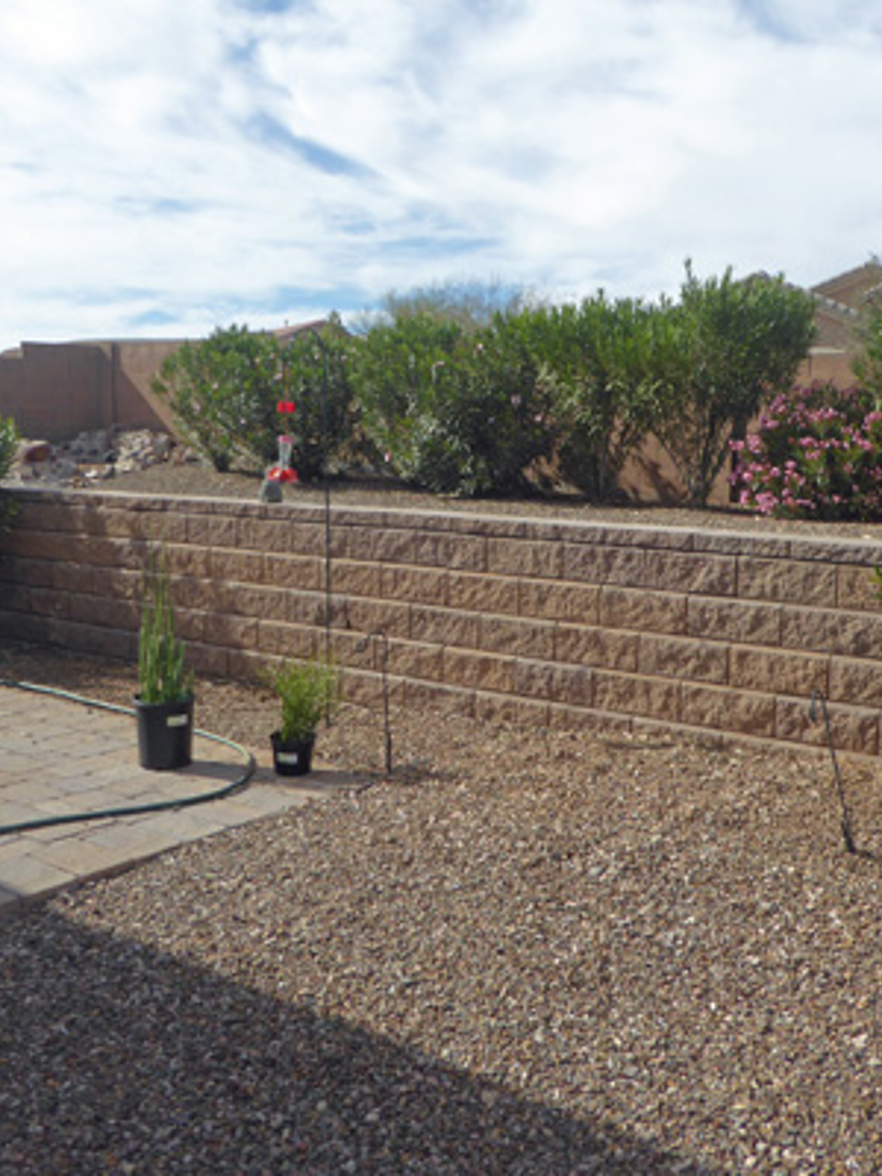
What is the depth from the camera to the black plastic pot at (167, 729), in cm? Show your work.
Opposite edges: (164, 701), (164, 771)
Actual span across the view ≈ 30.2 cm
Apparent span = 771 - 701 = 70 px
Focal length ≈ 1230 px
Depth = focal length × actual span / apparent span = 1230 × 30.2 / 70 = 530.7 cm
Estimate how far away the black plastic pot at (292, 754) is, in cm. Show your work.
Opposite edges: (292, 735), (292, 777)
Actual span across the view ≈ 18.3 cm
Apparent span = 777 - 735 = 42 px
Depth = focal length × actual span / apparent span = 1230 × 18.3 / 42 = 535.9 cm
